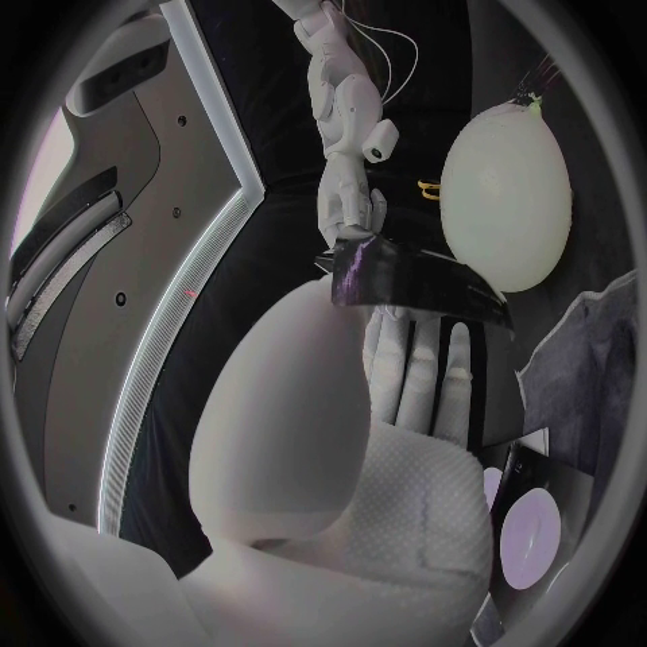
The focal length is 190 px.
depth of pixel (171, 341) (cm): 107.8
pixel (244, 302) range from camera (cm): 97.9
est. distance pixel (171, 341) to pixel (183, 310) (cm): 21.0
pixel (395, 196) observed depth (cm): 93.5
